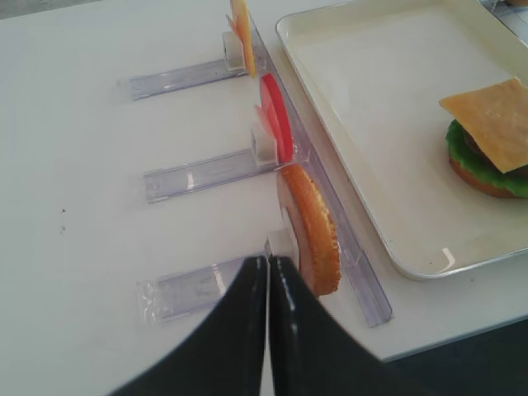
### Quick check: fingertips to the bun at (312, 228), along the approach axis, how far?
Roughly 0.131 meters ahead of the tips.

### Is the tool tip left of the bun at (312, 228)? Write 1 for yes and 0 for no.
1

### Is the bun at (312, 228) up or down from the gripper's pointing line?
Move down.

